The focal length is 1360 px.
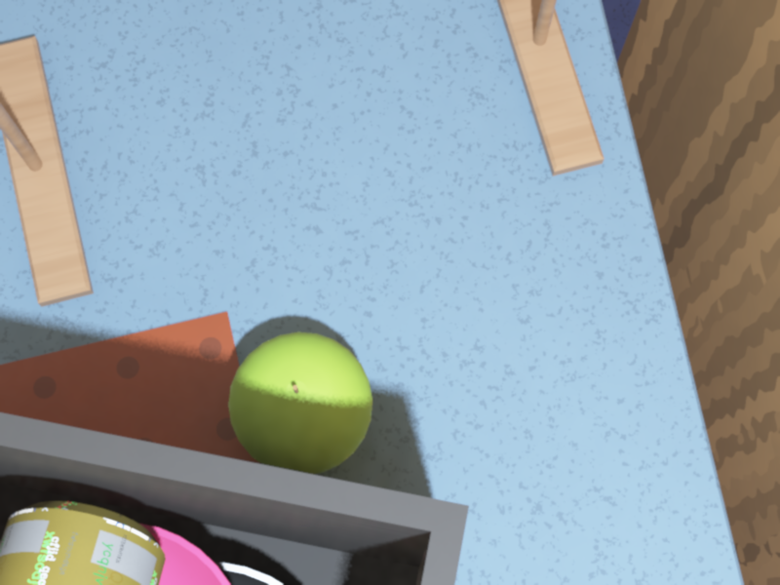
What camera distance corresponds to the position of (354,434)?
0.697m

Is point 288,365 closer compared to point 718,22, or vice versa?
point 288,365

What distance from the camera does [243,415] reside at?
691 millimetres

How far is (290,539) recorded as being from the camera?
28.26 inches

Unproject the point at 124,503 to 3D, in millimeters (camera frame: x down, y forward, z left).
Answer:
(109, 702, 137)

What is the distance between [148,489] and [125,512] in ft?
0.501

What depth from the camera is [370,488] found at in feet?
1.706

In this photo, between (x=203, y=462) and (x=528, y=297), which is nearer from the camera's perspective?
(x=203, y=462)

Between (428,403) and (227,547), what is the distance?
134 millimetres

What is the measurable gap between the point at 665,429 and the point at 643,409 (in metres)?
0.016

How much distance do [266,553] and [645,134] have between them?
1.887 ft

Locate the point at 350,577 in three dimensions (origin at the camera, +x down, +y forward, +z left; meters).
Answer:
(0.152, 0.724, 0.021)

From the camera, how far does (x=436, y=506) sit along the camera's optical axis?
51.8 cm

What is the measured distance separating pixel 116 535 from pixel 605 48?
1.371 ft

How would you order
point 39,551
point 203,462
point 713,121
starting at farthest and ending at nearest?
point 713,121
point 39,551
point 203,462

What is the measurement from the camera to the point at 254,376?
691mm

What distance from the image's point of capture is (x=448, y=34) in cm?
81.0

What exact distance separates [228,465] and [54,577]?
0.100 metres

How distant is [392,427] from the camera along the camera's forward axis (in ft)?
2.460

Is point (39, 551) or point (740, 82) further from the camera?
point (740, 82)

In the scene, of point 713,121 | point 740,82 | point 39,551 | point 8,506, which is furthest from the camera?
point 713,121

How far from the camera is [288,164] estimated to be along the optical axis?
0.789 meters

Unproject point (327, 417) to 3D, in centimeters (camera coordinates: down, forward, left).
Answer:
(6.3, 68.3, 3.2)
